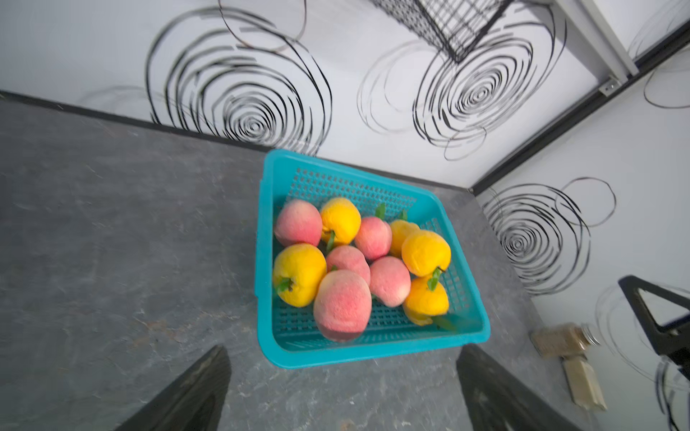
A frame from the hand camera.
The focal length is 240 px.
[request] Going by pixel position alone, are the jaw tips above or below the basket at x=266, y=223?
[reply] In the picture, the jaw tips are below the basket at x=266, y=223.
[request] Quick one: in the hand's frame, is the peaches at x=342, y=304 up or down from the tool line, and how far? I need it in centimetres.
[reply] Move the gripper 12.2 cm down.
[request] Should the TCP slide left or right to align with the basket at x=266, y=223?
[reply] For the basket at x=266, y=223, it's left.
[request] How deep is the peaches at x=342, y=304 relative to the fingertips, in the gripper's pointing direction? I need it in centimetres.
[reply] That'd be 14.5 cm.
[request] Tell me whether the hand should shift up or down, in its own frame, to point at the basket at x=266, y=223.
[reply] Move the gripper down.
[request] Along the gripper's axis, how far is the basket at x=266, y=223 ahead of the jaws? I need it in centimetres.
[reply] The basket at x=266, y=223: 18.5 cm.
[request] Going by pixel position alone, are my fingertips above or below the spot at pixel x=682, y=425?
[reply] In the camera image, the fingertips are above the spot at pixel x=682, y=425.
